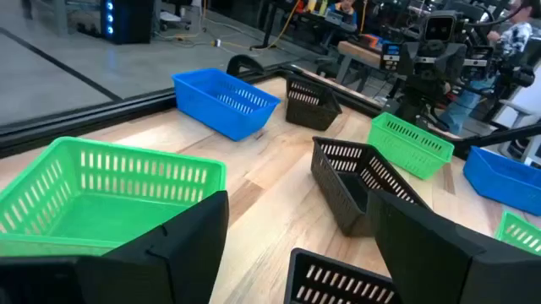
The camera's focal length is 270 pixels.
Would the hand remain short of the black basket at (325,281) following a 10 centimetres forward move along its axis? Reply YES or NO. NO
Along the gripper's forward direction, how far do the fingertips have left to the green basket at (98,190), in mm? 147 millimetres
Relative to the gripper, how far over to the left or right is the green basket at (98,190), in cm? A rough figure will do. left 19 centimetres
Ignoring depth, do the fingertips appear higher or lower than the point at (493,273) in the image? higher
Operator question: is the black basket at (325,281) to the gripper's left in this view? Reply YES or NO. NO
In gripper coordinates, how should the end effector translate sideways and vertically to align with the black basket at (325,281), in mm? right 34 millimetres and down 122 millimetres
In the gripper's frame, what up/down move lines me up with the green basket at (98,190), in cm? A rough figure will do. down 7 centimetres
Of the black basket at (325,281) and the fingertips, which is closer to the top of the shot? the fingertips
